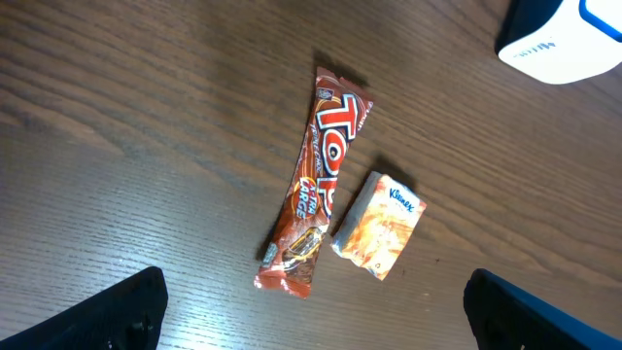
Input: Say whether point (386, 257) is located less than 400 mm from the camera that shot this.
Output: Yep.
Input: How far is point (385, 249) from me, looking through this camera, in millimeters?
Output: 250 mm.
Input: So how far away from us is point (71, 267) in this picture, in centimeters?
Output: 21.9 cm.
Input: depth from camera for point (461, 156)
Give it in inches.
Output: 11.8 in.
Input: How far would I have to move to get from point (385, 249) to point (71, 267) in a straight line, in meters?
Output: 0.229 m.
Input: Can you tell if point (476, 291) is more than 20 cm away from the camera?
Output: Nope.
